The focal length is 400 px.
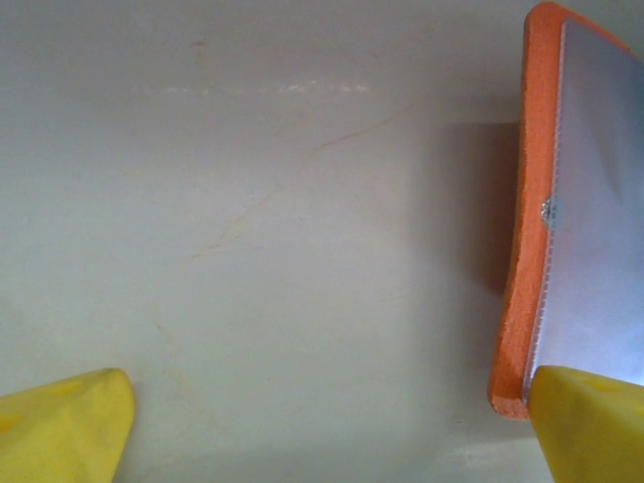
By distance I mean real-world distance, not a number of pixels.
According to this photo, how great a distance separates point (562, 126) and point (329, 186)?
0.06m

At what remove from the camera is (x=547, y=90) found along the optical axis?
0.305ft

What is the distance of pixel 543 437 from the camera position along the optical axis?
89 millimetres

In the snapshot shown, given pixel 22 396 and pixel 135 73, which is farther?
pixel 135 73

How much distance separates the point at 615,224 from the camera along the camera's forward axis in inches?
4.09

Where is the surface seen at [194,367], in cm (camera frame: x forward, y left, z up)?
(10.2, 3.3, -3.3)

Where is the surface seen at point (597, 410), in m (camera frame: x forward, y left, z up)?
(0.072, -0.050, -0.031)

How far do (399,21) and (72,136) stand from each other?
102mm

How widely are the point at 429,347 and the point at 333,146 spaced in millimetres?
65

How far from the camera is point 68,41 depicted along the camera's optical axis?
0.10 m

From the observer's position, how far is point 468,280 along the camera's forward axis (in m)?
0.12

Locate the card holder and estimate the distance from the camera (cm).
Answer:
(515,262), 9.2 cm

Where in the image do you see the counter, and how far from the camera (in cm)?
[253,201], 10.9 cm

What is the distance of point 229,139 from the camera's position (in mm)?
110

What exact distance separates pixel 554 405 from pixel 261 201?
8.5 cm

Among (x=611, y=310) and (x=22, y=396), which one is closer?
(x=22, y=396)

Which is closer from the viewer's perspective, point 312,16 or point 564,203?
point 564,203

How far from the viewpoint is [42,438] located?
0.07 m

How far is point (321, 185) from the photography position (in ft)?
0.37
